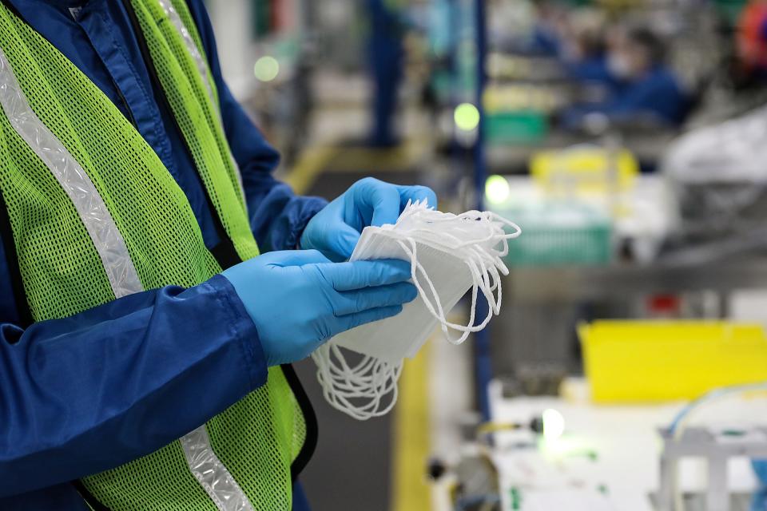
* **the green crate at 560,236 camera distance:** 432 cm
